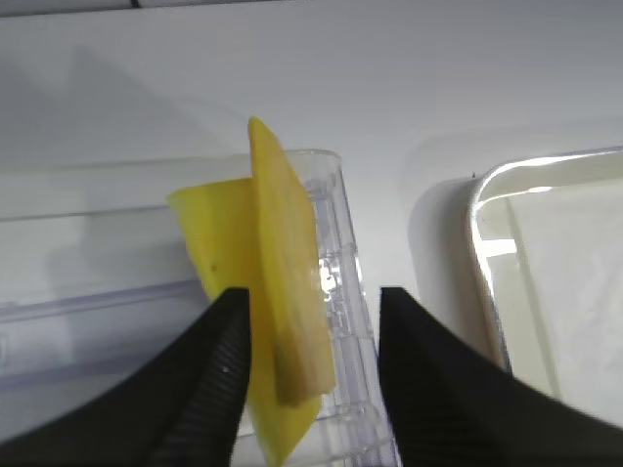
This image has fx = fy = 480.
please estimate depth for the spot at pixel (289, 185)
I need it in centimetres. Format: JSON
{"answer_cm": 15.3}
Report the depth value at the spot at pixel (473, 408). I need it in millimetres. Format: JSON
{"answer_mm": 67}
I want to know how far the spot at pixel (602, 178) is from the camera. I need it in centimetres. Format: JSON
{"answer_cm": 24.5}
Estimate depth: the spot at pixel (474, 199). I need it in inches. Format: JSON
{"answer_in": 8.5}
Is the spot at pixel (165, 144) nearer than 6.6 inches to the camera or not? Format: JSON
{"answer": false}
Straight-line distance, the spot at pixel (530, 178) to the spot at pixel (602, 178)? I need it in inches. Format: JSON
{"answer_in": 1.8}
